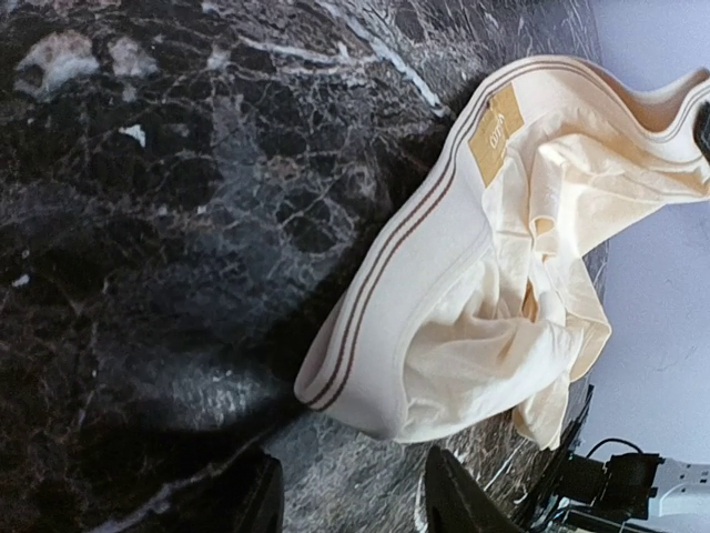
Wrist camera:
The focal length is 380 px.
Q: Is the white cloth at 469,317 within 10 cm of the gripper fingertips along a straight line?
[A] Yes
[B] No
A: [A] Yes
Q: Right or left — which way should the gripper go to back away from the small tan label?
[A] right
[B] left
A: [B] left
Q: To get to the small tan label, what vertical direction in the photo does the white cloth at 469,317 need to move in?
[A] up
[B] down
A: [A] up
